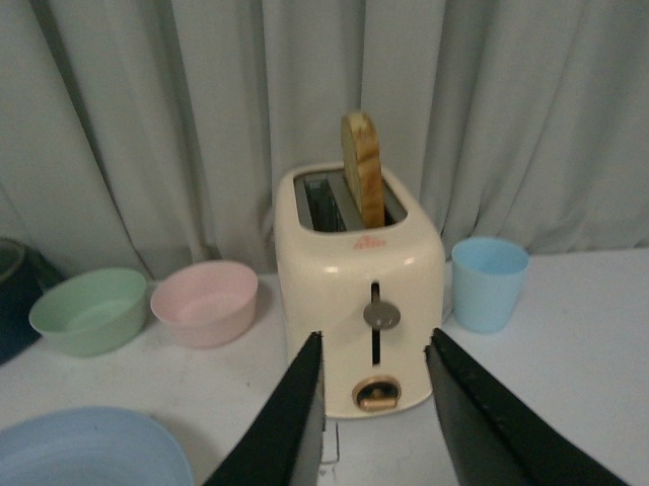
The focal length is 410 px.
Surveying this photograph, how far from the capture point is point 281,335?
445 mm

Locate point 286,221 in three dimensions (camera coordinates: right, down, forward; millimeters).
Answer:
(-30, -21, 320)

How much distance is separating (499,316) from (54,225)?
51.1cm

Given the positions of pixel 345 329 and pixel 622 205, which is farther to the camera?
pixel 622 205

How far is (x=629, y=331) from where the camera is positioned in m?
0.422

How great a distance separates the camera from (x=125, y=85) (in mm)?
399

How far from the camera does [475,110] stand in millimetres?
425

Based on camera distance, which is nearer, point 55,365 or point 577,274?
point 55,365

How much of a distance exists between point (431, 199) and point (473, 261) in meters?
0.092

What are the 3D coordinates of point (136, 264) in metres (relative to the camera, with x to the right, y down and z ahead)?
(-0.243, 0.022, 0.518)

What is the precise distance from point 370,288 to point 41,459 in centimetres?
29.9

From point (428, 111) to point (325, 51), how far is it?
119mm

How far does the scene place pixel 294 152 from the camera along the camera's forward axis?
0.433 meters

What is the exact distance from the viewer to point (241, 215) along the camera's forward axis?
0.473 metres

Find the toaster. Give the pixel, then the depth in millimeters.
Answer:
(361, 304), 274 millimeters

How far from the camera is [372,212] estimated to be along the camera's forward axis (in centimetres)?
32.7

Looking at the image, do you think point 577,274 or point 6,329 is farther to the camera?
point 577,274

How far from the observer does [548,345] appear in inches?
16.18
